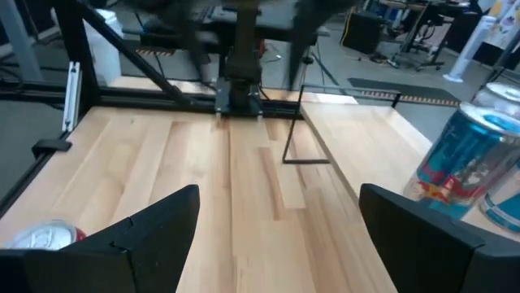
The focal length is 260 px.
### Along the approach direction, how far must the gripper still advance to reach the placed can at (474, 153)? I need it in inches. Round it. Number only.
4

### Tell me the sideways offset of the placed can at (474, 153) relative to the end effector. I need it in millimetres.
154 to the right

